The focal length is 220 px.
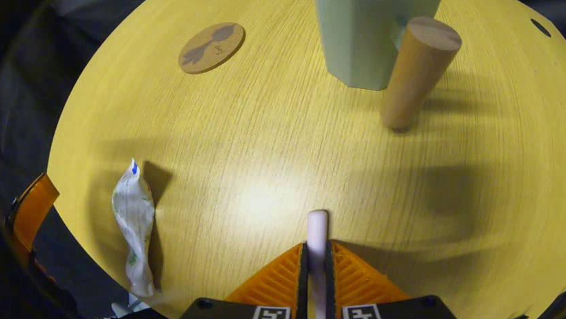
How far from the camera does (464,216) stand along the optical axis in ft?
0.375

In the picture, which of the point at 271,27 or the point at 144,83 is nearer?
the point at 271,27

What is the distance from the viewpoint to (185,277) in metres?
0.160

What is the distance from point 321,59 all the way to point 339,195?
12.8cm

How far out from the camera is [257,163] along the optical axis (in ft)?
0.535

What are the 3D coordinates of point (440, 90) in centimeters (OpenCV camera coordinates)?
(12.6, -6.5, 13.6)

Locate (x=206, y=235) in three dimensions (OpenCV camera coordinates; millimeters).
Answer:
(-65, 70, 162)

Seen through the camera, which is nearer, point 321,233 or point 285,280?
point 285,280

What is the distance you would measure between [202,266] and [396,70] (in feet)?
0.680

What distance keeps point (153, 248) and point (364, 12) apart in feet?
0.873

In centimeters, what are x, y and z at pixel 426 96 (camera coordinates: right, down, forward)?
(6.9, -3.5, 8.5)

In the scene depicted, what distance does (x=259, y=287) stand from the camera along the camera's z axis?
0.295ft

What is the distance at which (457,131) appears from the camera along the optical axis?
0.127 m

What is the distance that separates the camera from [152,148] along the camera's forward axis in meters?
0.193

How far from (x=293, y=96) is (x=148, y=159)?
0.158 m

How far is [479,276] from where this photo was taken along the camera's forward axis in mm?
96

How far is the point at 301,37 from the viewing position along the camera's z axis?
180 mm

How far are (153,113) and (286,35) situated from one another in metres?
0.165

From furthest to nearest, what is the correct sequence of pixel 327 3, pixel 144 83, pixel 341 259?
1. pixel 144 83
2. pixel 341 259
3. pixel 327 3

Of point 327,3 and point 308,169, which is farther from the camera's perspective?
point 308,169

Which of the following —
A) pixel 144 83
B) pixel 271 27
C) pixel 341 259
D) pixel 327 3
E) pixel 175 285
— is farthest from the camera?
pixel 144 83

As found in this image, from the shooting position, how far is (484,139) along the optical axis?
0.118m

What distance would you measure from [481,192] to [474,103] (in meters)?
0.086
